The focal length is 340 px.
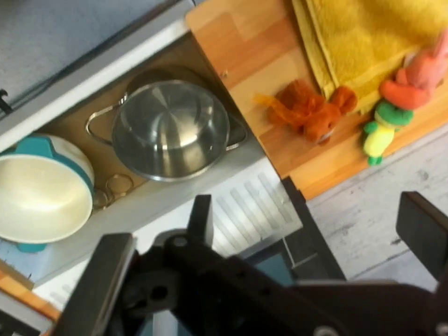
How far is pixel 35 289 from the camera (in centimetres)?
43.4

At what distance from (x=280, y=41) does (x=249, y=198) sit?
6.96 inches

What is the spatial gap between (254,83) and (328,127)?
83 mm

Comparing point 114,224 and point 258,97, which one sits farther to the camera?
point 114,224

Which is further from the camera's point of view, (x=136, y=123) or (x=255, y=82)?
(x=136, y=123)

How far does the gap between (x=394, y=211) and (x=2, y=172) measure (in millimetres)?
446

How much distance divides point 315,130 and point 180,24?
15.4cm

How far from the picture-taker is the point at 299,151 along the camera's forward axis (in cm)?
37.1

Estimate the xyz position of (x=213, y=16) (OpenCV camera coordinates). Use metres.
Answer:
(-0.009, -0.132, 0.299)

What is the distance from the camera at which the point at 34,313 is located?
44.0 centimetres

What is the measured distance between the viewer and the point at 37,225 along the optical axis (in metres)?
0.45

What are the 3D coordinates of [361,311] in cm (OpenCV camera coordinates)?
(3.4, 3.5, 8.2)

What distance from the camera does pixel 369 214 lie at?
13.44 inches

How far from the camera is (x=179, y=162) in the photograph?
0.43 m

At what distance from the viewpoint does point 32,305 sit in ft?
1.46

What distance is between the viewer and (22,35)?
2.706 ft

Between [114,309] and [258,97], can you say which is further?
[258,97]
